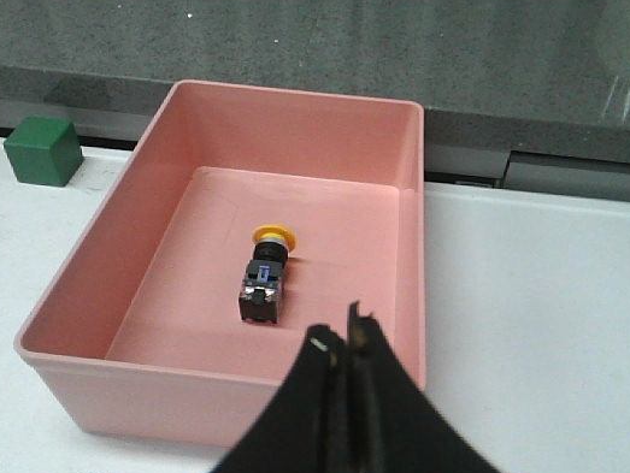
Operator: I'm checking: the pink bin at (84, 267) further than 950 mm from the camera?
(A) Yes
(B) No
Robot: B
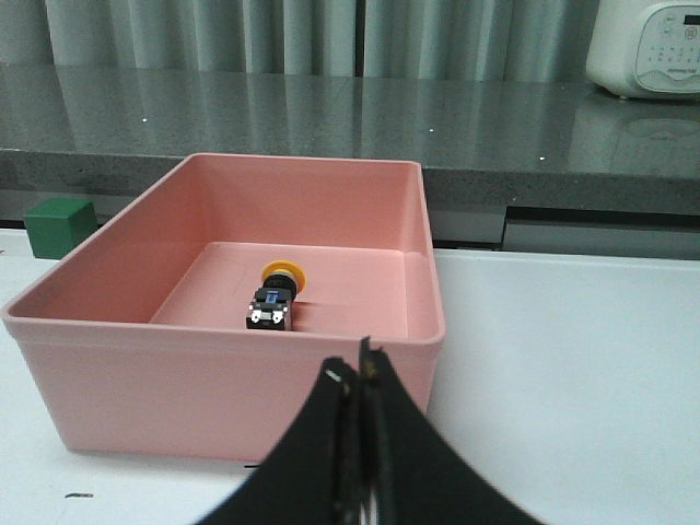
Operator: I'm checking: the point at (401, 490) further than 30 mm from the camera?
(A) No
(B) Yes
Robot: B
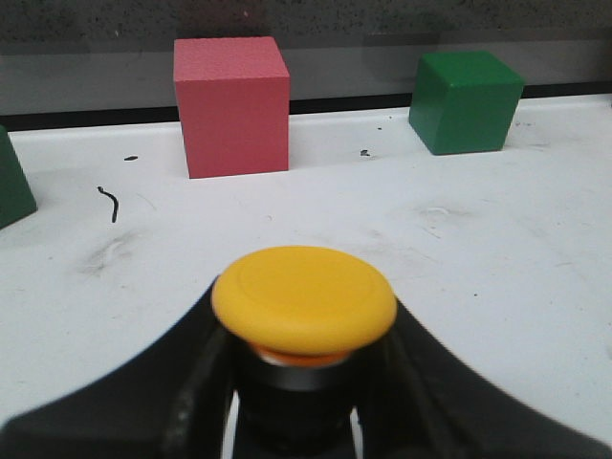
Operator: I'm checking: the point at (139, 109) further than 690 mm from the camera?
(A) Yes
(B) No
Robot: B
